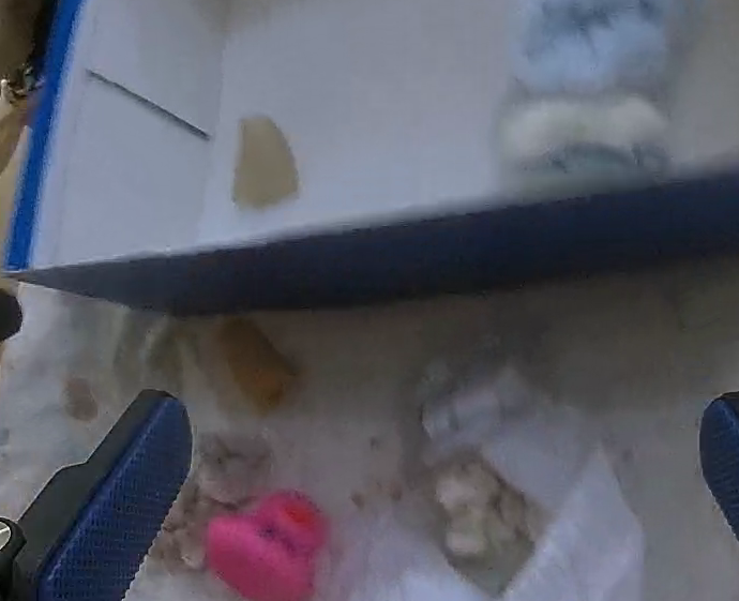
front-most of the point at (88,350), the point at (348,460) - The point at (348,460).
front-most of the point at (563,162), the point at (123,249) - The point at (563,162).
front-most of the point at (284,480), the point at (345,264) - The point at (345,264).
